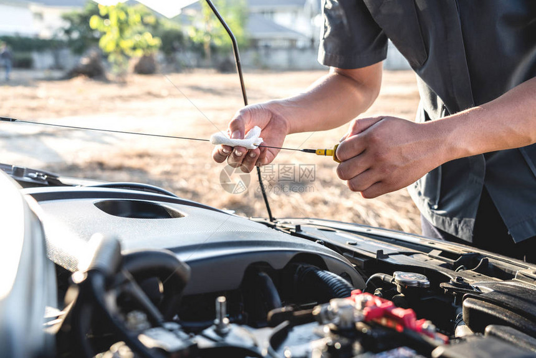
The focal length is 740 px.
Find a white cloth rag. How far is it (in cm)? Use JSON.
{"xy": [244, 143], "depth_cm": 147.0}
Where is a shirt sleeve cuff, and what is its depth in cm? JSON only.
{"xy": [351, 59], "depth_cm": 171.8}
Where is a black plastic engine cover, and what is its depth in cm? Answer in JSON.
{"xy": [172, 232], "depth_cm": 115.8}
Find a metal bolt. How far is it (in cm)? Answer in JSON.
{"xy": [221, 316], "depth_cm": 95.6}
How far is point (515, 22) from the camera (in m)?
1.44
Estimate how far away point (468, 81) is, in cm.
152.4
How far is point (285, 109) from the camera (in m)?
1.67
